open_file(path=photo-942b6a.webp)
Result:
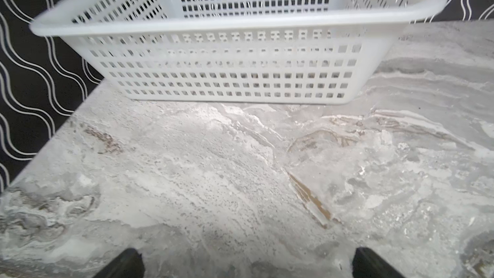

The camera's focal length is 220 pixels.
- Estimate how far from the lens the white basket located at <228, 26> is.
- ~167 millimeters
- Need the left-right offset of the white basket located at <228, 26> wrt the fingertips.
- left: 16 millimeters
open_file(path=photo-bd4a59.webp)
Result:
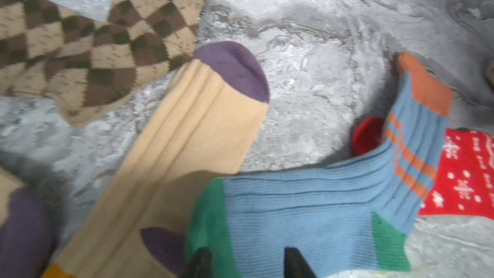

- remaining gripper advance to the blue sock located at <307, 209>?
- ~56 millimeters
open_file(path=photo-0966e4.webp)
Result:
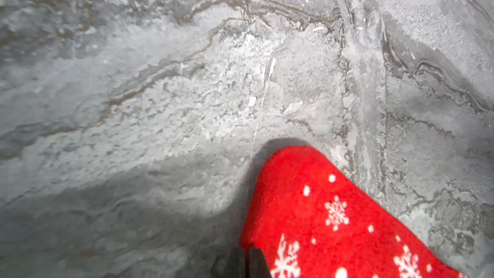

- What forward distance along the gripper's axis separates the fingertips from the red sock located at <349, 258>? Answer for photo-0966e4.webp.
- ~13 millimeters
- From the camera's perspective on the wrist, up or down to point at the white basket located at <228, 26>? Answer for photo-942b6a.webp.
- up
